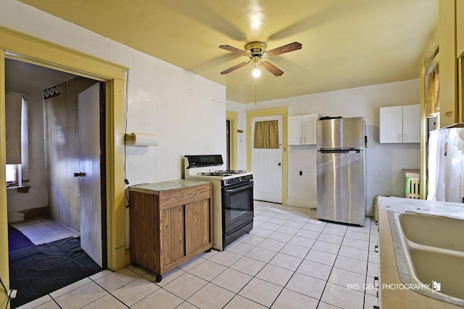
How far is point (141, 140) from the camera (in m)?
2.40
